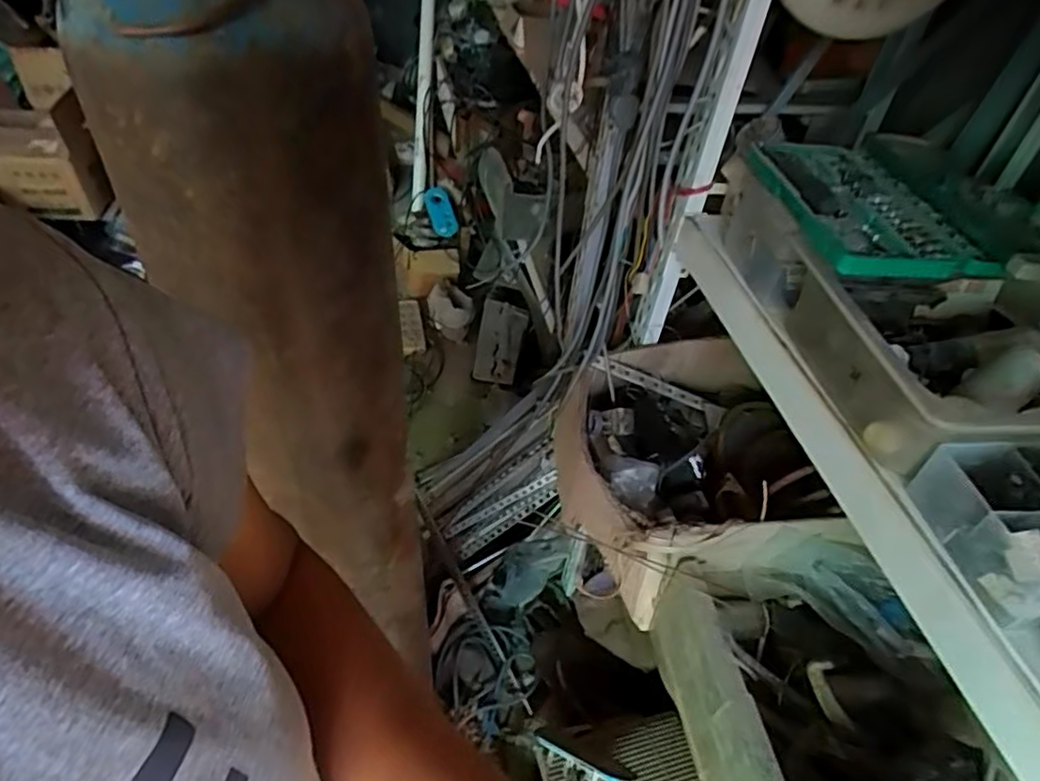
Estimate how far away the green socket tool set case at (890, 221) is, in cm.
66.0
